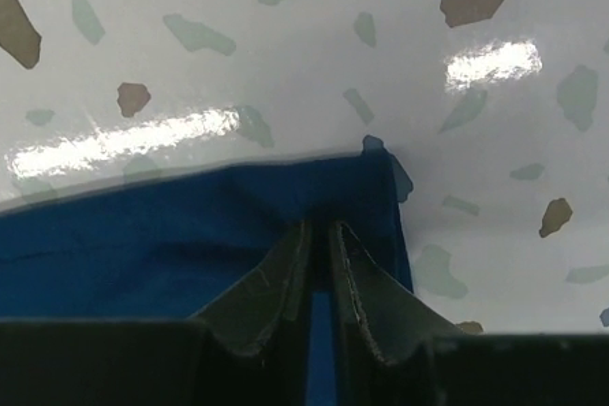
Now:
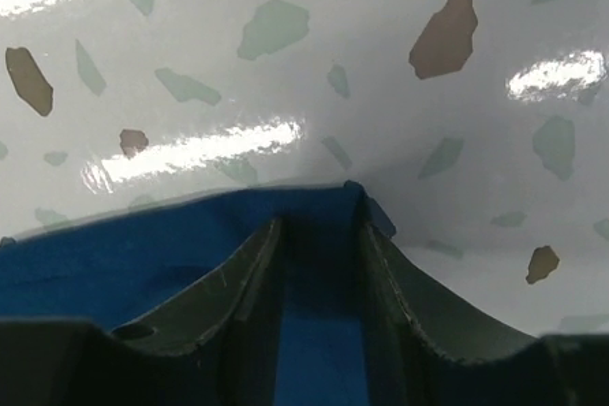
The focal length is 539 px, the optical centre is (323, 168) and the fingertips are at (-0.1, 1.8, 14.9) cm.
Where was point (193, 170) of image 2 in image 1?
[200, 129]
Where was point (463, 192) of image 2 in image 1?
[484, 145]
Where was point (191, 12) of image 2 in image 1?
out of view
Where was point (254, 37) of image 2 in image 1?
out of view
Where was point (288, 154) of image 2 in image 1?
[306, 109]
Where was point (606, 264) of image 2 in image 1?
out of view
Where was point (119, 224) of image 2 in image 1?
[116, 196]
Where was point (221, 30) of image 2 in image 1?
out of view
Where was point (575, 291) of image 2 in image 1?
[583, 244]
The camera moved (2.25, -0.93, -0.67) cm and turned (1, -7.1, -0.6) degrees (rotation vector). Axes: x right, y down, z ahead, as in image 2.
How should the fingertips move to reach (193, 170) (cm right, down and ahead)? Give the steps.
Same point in image 1: (200, 129)
Lens distortion: small
Corrected for the turn = (200, 129) rotated by (-1, 7.1, 0.6) degrees = (269, 138)
Shift in x = 269 − 193 = 76 px
Pixels from centre = 269 − 323 = -54 px
Depth = (focal length × move right − pixels from centre × move ahead) ÷ shift = (539 × 2.25 − (-54) × (-0.67)) ÷ 76 = (1212.75 − 36.18) ÷ 76 = 1176.57 ÷ 76 = 15.5 cm
Right of the camera = (x − centre x) × depth ÷ focal length = (193 − 323) × 15.5 ÷ 539 = -3.7 cm
Down from the camera = (y − centre y) × depth ÷ focal length = (170 − 168) × 15.5 ÷ 539 = 0.1 cm
From the fingertips = (right, down, depth) − fingertips = (-3.7, 0.1, 15.5) − (-0.1, 1.8, 14.9) = (-3.6, -1.7, 0.6) cm
Between the fingers? no
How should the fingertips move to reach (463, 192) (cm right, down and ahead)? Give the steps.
Same point in image 1: (484, 145)
Lens distortion: small
Corrected for the turn = (484, 145) rotated by (-1, 7.1, 0.6) degrees = (560, 156)
Shift in x = 560 − 463 = 97 px
Pixels from centre = 560 − 323 = 237 px
Depth = (focal length × move right − pixels from centre × move ahead) ÷ shift = (539 × 2.25 − 237 × (-0.67)) ÷ 97 = (1212.75 − (-158.79)) ÷ 97 = 1371.54 ÷ 97 = 14.1 cm
Right of the camera = (x − centre x) × depth ÷ focal length = (463 − 323) × 14.1 ÷ 539 = 3.7 cm
Down from the camera = (y − centre y) × depth ÷ focal length = (192 − 168) × 14.1 ÷ 539 = 0.6 cm
From the fingertips = (right, down, depth) − fingertips = (3.7, 0.6, 14.1) − (-0.1, 1.8, 14.9) = (3.8, -1.2, -0.8) cm
Between the fingers? maybe
